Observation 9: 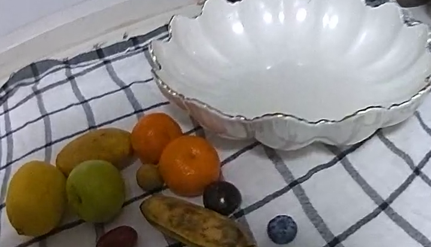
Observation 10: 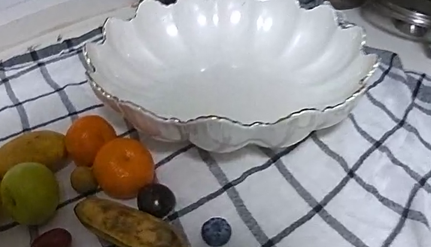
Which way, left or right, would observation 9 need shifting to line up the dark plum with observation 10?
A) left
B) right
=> A
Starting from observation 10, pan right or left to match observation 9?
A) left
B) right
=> A
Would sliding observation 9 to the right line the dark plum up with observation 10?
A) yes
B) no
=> B
